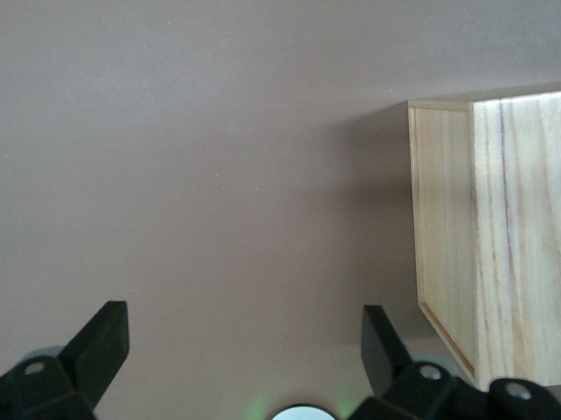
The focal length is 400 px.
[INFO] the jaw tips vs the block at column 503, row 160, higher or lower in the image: lower
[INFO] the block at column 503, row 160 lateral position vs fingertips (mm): right 253
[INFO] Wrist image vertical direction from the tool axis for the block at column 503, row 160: up
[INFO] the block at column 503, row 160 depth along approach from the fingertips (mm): 254
